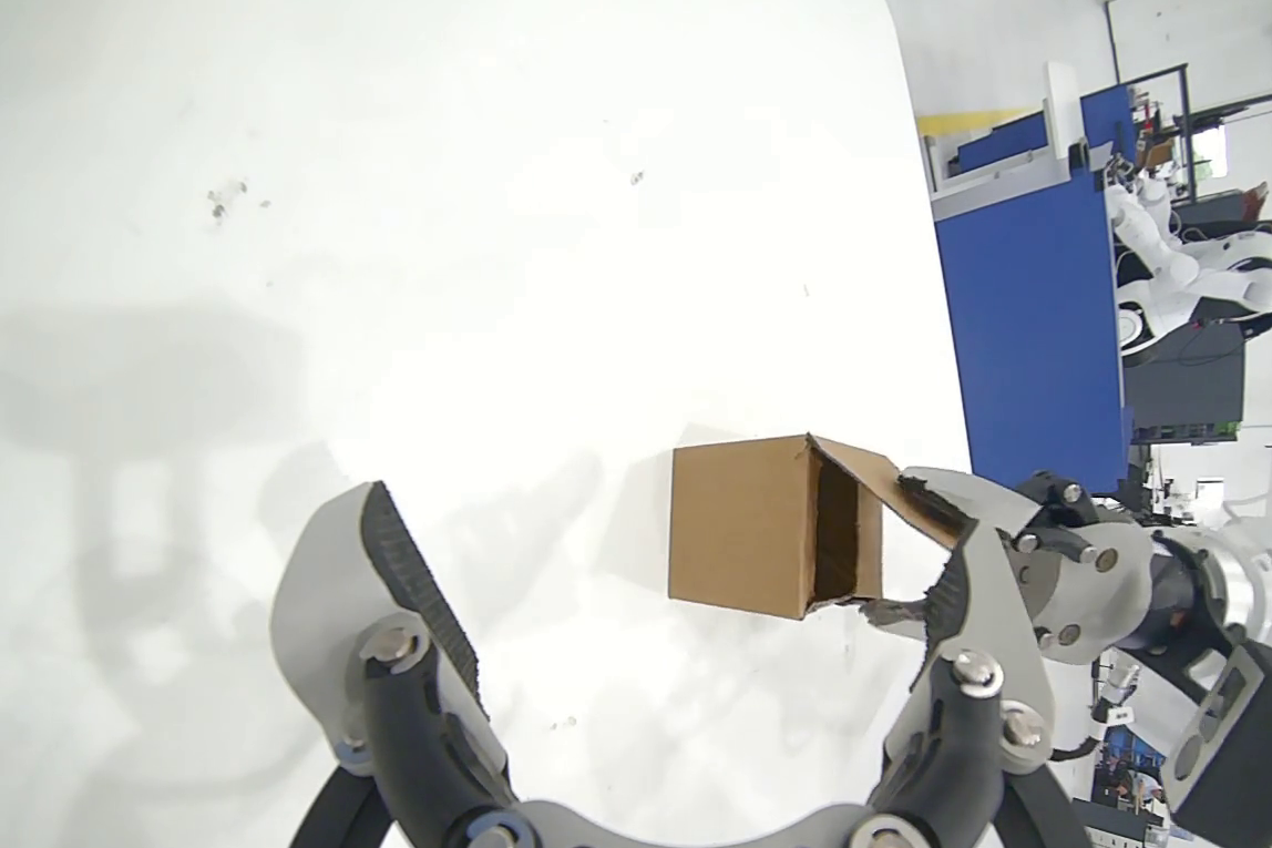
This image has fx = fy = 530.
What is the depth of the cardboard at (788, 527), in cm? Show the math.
Actual size ≈ 13.0 cm
Edge pixels: (670, 527), (949, 527)
Apparent size = 949 - 670 = 279 px
Depth = focal length · actual size / apparent size = 530 · 13.0 / 279 = 24.7 cm
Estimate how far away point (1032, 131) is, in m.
2.463
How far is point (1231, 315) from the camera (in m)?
1.685
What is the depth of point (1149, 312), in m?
1.790
